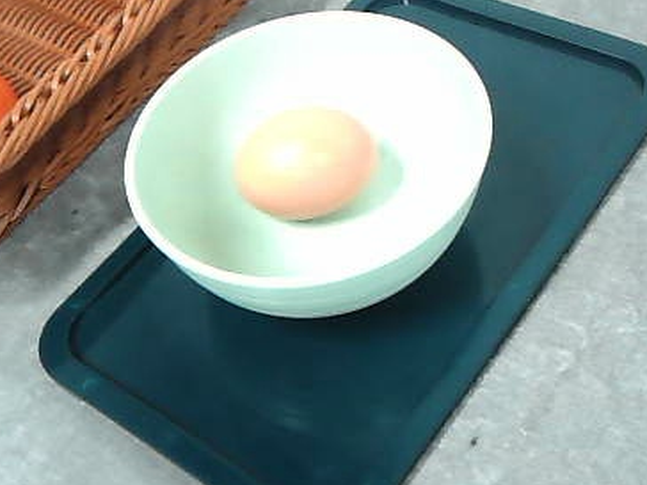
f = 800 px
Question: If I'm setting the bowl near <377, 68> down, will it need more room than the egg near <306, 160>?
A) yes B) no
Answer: A)

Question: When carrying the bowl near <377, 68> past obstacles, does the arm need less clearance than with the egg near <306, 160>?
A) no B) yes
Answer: A)

